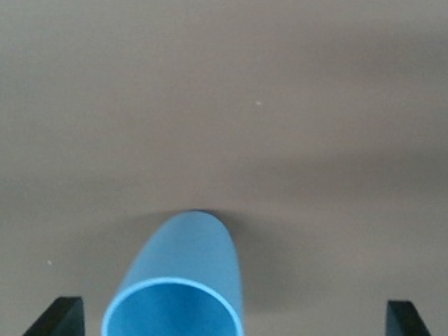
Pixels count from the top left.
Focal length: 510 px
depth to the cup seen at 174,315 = 343mm
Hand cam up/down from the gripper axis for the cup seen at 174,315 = Down
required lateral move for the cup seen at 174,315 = Left
